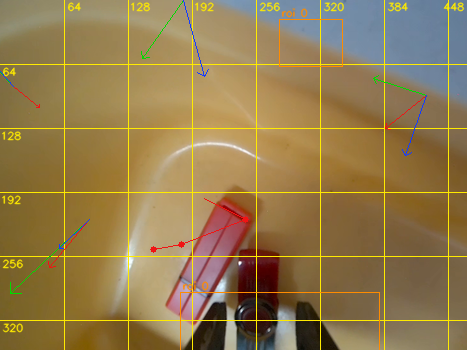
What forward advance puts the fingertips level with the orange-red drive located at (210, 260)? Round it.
1 cm
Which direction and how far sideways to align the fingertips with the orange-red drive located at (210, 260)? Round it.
left by 2 cm
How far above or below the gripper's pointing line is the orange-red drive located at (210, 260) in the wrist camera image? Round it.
up by 2 cm
